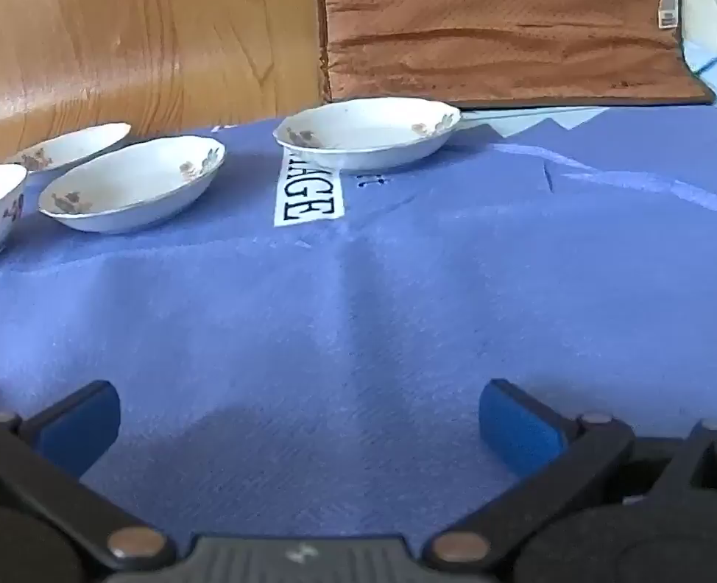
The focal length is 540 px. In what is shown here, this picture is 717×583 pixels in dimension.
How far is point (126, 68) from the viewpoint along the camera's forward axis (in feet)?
1.502

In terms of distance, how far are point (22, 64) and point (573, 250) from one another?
1.721ft

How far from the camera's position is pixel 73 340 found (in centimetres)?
19.7

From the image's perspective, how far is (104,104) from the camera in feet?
1.513

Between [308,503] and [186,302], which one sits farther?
[186,302]

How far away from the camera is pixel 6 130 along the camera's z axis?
0.457m

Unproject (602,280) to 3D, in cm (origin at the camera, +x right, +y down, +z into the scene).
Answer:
(9.4, -0.3, 19.6)

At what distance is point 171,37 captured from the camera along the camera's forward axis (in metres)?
0.448

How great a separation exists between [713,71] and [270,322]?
540 millimetres

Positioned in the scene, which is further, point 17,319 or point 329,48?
point 329,48

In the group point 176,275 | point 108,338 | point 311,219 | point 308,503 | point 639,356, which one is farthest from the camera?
point 311,219

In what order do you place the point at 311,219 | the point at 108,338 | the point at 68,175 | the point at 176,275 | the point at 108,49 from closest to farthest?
the point at 108,338, the point at 176,275, the point at 311,219, the point at 68,175, the point at 108,49

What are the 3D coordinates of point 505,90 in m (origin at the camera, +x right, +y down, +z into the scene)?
(0.123, -0.160, 0.414)

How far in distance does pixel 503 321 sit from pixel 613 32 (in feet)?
1.361

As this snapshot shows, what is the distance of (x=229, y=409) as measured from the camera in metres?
0.164

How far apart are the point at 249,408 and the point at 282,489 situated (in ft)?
0.110

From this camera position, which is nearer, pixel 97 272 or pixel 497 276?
pixel 497 276

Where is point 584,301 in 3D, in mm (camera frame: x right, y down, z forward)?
(83, 5, 189)

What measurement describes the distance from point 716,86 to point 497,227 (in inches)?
16.38

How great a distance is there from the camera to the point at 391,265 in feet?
0.714

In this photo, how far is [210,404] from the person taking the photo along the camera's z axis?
0.544 ft

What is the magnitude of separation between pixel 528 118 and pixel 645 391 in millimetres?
267

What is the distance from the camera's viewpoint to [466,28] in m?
0.440
